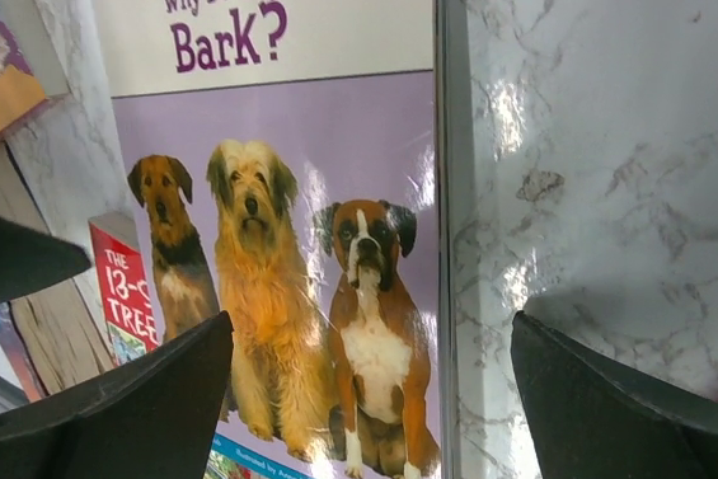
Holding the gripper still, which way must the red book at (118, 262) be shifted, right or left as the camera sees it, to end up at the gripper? right
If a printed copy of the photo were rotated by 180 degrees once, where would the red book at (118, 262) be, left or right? right
